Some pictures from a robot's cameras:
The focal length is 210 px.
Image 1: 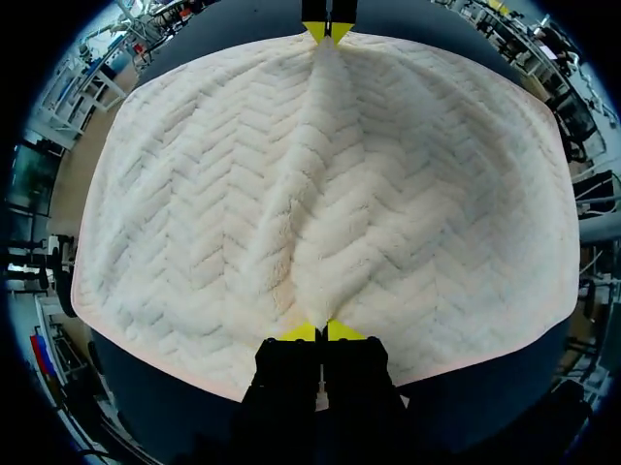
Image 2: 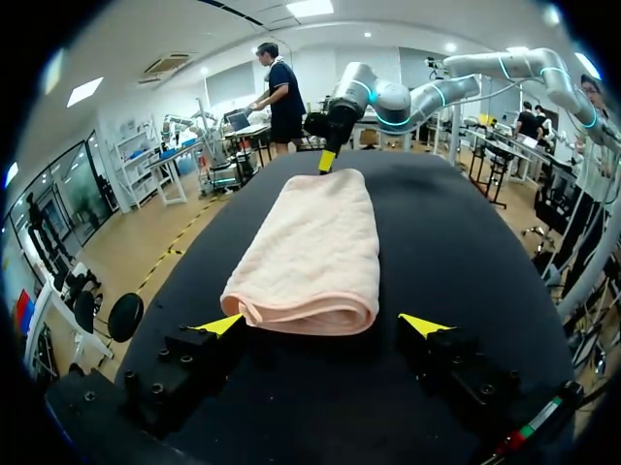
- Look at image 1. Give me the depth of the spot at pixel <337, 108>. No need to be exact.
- 5 inches
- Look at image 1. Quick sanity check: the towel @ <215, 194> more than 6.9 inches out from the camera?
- no
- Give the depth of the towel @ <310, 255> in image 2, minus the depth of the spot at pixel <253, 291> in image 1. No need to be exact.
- 5 inches
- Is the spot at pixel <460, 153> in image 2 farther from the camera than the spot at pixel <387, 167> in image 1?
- yes
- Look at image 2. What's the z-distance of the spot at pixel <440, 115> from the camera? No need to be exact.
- 83 inches
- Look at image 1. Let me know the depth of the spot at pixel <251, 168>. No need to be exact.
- 5 inches
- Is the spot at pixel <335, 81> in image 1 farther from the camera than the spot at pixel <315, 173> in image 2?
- no
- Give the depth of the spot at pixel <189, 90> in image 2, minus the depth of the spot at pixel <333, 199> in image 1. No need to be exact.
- 106 inches
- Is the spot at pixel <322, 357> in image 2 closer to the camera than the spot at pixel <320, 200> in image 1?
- no
